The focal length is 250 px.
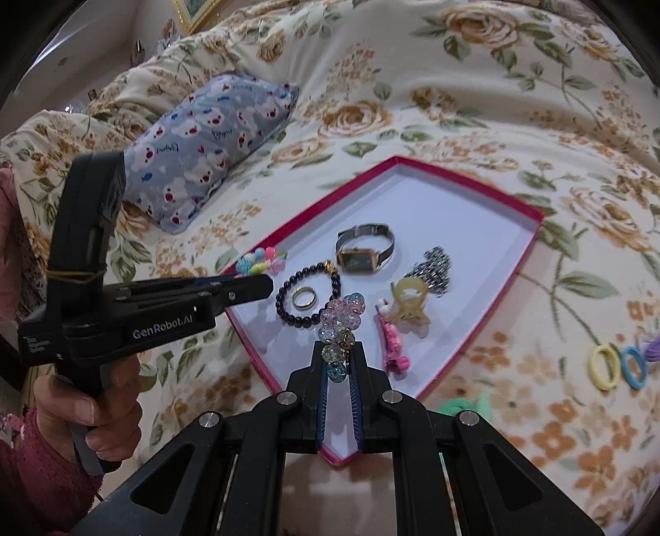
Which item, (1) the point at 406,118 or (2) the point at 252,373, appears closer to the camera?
(2) the point at 252,373

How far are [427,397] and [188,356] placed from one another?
25.3cm

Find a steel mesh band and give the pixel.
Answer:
(365, 248)

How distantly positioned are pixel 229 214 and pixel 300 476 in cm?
44.2

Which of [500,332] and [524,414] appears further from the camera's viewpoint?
[500,332]

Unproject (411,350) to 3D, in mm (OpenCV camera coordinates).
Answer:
(56, 50, 177)

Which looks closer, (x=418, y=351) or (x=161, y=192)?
(x=418, y=351)

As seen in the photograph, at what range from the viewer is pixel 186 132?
45.8 cm

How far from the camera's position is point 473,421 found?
61 millimetres

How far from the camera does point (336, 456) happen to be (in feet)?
0.43

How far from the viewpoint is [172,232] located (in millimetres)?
489

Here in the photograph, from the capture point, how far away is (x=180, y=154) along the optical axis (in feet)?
1.50

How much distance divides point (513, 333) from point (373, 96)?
1.839 feet

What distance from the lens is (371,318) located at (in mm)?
204

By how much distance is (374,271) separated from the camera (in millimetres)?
233

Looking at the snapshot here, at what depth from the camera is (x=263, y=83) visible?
0.58 meters

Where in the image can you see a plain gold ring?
[305,298]

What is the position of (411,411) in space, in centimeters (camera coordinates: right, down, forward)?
(2.4, 4.1, 7.0)

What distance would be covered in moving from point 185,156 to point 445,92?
59.5 centimetres

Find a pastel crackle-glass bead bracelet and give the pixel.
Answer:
(340, 326)
